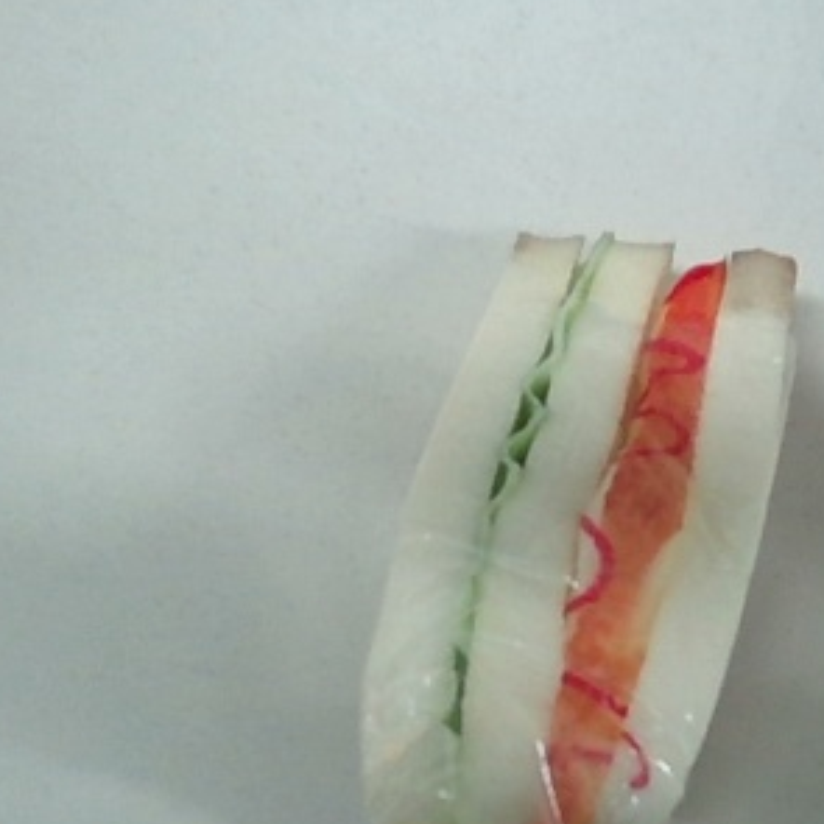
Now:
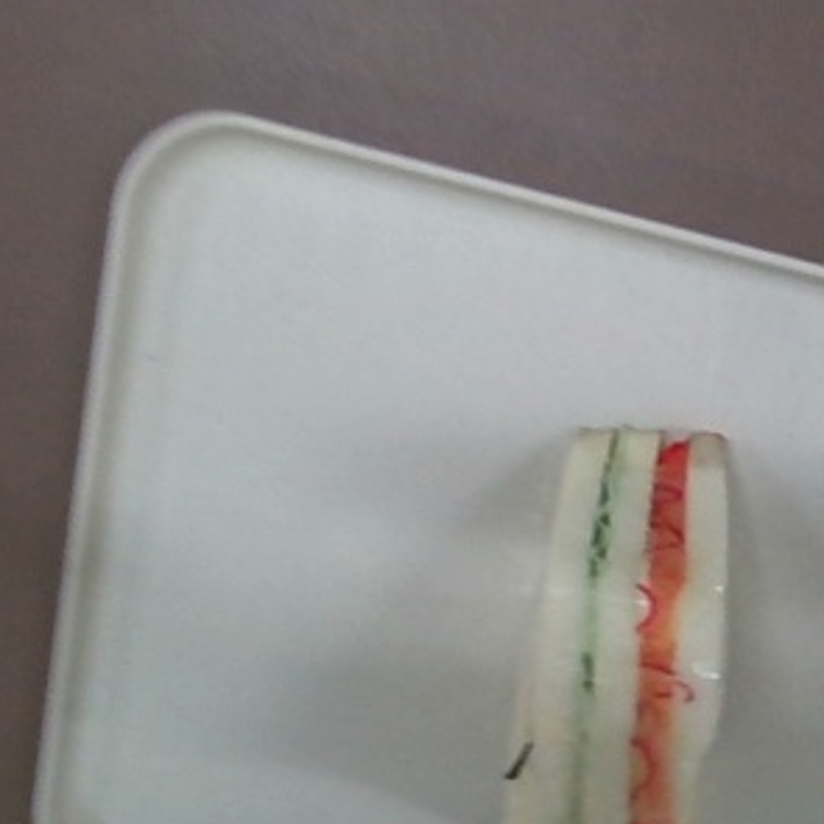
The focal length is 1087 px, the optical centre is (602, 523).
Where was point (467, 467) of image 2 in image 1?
[369, 278]
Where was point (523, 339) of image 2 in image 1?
[456, 57]
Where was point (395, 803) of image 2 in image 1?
[276, 801]
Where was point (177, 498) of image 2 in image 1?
out of view
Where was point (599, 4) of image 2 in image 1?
out of view
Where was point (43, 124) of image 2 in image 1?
out of view
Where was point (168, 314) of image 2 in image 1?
out of view
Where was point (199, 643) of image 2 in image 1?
out of view
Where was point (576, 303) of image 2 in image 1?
out of view
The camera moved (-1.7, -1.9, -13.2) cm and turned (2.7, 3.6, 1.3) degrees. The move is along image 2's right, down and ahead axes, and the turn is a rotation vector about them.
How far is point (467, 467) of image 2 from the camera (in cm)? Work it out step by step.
In image 1: (369, 278)
Lens distortion: small
Corrected for the turn = (369, 278) rotated by (-2.7, -3.6, -1.3) degrees = (294, 334)
Disparity in x = 294 - 467 = -173 px
Pixels from centre = 294 - 602 = -308 px
Depth = (focal length * move right - pixels from centre * move ahead) / disparity = (1087 * (-1.7) - (-308) * (-13.2)) / (-173) = (-1847.9 - 4065.6) / (-173) = -5913.5 / (-173) = 34.2 cm
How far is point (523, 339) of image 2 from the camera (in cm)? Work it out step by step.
In image 1: (456, 57)
Lens distortion: small
Corrected for the turn = (456, 57) rotated by (-2.7, -3.6, -1.3) degrees = (379, 116)
Disparity in y = 116 - 339 = -223 px
Pixels from centre = 116 - 523 = -407 px
Depth = (focal length * move down - pixels from centre * move ahead) / disparity = (1087 * (-1.9) - (-407) * (-13.2)) / (-223) = (-2065.3 - 5372.4) / (-223) = -7437.7 / (-223) = 33.4 cm
